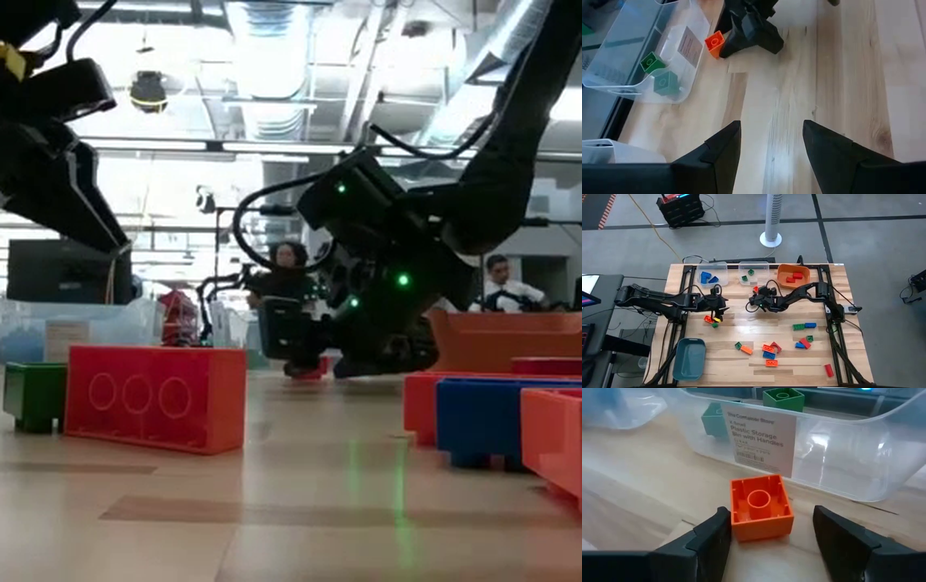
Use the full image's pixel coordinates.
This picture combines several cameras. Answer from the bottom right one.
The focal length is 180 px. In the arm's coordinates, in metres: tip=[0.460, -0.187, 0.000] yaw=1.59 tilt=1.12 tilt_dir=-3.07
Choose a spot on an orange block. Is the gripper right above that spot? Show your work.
Orange block: pixel (761, 508)
Going straight down, the gripper lands at: (773, 515)
Offset right in the image ≈ -0.007 m
Offset up in the image ≈ -0.005 m (measured parallel to the ground, though from here the point appears above the landing spot)
Image right, in the arm's axes = (cos(yaw), sin(yaw)) = (cos(1.59), sin(1.59)) = (-0.019, 1.000)
Image up, in the arm's axes = (-sin(yaw), cos(yaw)) = (-1.000, -0.019)
Move = offset right × image right + offset up × image up = -0.007 × (-0.019, 1.000) + (-0.005) × (-1.000, -0.019) = (0.005, -0.007) m
Goal = tip + move = (0.460, -0.187) + (0.005, -0.007) = (0.465, -0.194) m
Length of the move = √(0.005² + (-0.007)²) = 0.009 m
Lined up (within 0.02 m)? 0.009 < 0.02, so yes
